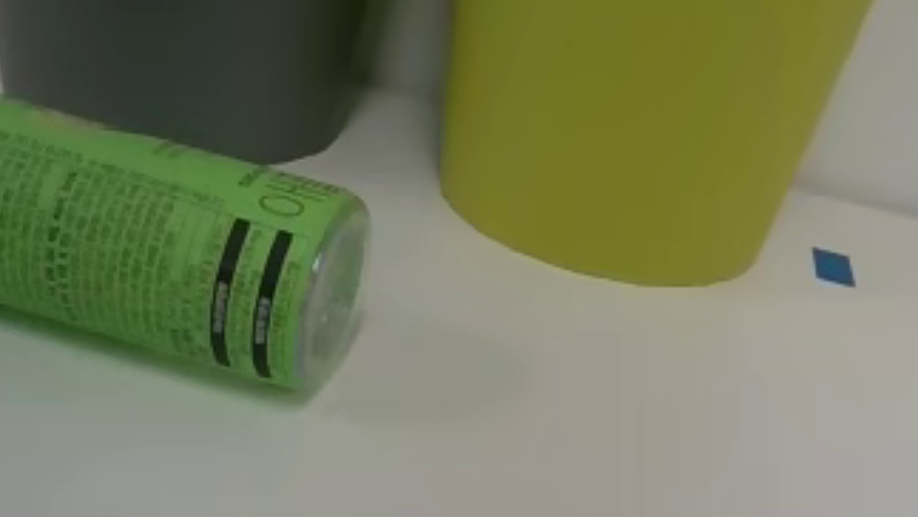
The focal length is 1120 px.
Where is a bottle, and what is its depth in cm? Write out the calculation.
Pixel: (260, 274)
Endpoints: (69, 325), (120, 135)
Span in the image = √((120 - 69)² + (325 - 135)²) = 197 px
Actual span ≈ 5.9 cm
Distance = focal length · actual span / span in the image = 1120 · 5.9 / 197 = 33.5 cm
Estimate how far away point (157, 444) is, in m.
0.317
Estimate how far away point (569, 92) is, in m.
0.431
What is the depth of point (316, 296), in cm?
32.6
